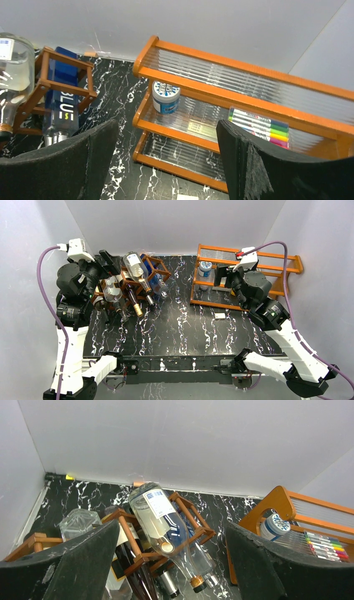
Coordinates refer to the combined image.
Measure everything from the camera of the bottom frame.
Should the hand be moved left or right to match up with the wine rack at (128, 535)? Return JSON. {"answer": "left"}
From where this photo was taken, how far away is the wine rack at (128, 535)? Answer in cm. Return JSON. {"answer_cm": 37.0}
